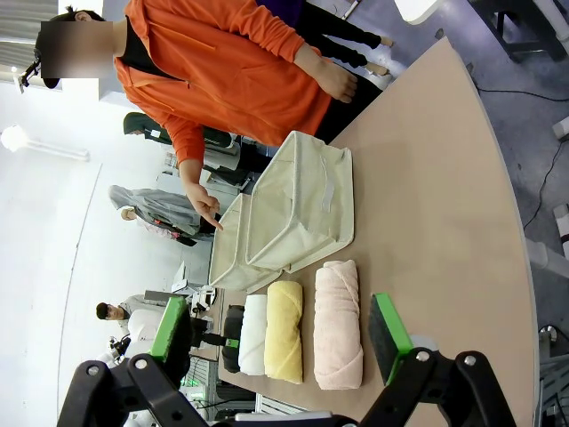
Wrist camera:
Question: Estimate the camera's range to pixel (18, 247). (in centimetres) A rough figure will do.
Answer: Maybe 373 cm.

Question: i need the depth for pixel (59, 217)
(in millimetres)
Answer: Roughly 4304 mm.

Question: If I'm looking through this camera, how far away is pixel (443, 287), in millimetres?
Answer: Around 385 mm.

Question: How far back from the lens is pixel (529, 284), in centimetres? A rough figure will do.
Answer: Roughly 27 cm.

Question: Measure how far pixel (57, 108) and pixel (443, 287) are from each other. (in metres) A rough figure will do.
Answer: It comes to 5.71 m.

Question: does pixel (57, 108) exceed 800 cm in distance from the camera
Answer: no

